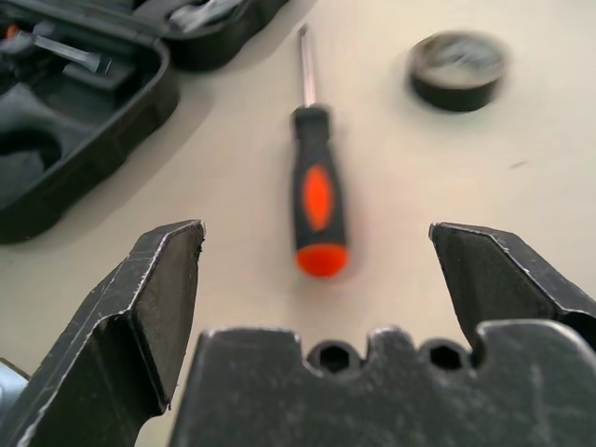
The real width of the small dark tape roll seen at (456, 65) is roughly 5.1 cm.
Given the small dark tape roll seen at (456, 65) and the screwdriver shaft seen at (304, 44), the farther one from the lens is the screwdriver shaft.
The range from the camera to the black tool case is 20.4 cm.
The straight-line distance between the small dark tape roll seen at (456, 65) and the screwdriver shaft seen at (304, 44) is 9.8 cm.
